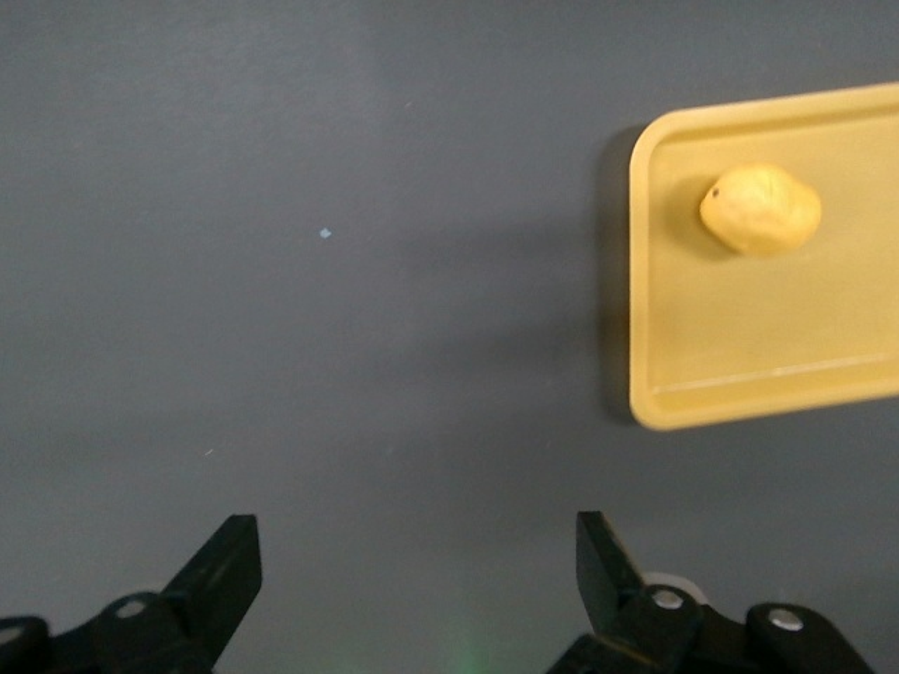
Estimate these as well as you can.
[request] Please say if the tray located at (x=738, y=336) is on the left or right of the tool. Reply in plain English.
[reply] Relative to the gripper, the tray is on the right.
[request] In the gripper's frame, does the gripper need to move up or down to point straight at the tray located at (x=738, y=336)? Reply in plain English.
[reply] To aim directly at the tray located at (x=738, y=336), the end effector must shift, in its own frame, up.
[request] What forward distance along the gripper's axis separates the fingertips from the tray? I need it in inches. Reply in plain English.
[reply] In the gripper's forward direction, the gap from the tips to the tray measures 12.8 inches.
